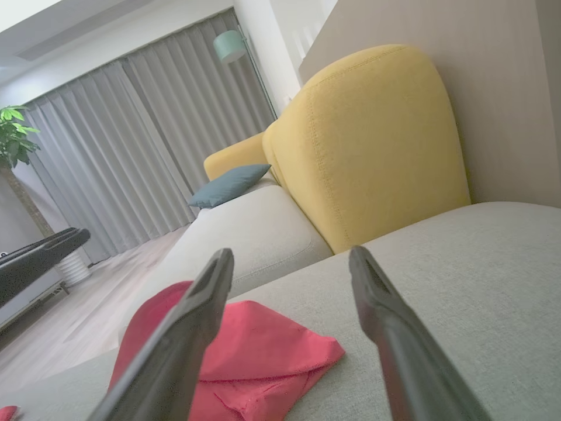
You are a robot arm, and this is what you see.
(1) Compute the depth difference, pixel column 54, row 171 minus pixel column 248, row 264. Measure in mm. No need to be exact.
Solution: Looks like 2957 millimeters.
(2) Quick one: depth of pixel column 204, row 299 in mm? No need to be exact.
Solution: Somewhere near 83 millimeters.
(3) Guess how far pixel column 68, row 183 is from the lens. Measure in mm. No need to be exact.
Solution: Roughly 3684 millimeters.
